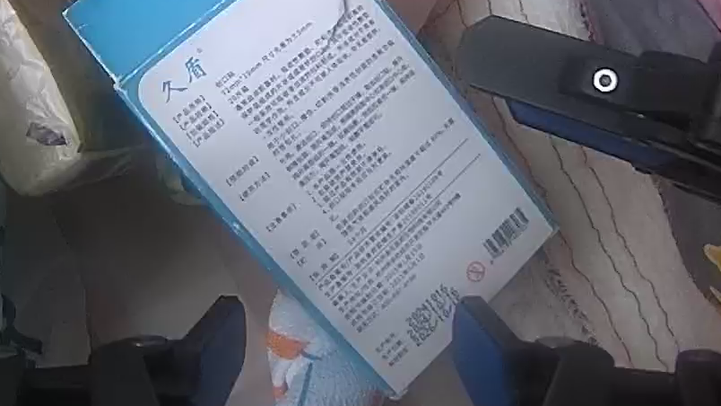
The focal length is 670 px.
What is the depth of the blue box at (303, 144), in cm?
17.6
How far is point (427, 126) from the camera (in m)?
0.18
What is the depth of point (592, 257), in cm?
25.5
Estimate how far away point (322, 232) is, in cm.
16.7
